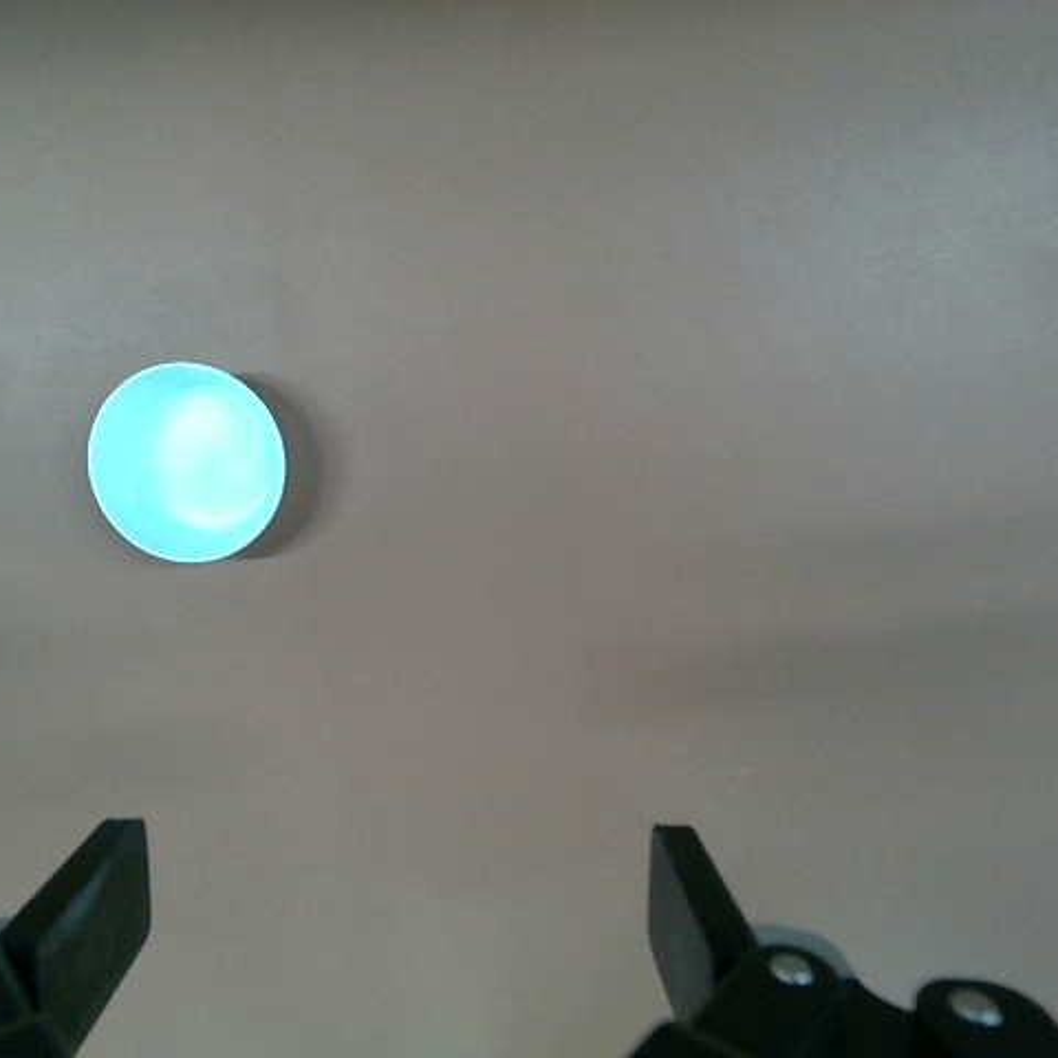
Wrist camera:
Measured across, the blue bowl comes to 4.6 in.
